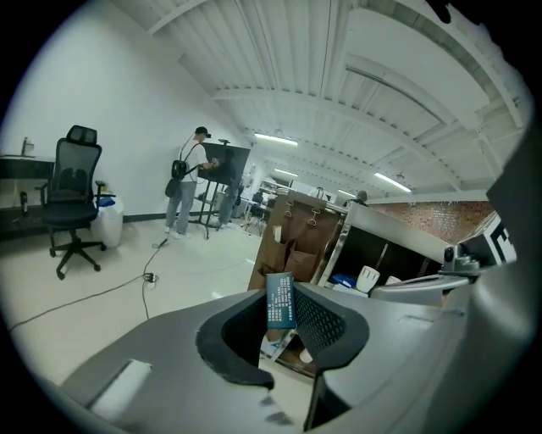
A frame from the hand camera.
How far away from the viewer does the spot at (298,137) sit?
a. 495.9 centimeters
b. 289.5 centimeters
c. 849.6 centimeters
b

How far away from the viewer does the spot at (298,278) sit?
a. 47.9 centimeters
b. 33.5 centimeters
a

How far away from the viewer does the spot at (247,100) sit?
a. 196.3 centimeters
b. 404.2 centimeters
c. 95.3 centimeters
a

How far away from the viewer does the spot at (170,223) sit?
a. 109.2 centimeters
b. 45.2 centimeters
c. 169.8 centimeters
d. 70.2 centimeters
c

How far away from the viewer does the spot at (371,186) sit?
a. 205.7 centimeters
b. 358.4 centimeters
b

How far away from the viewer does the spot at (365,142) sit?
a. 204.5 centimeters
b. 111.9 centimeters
a

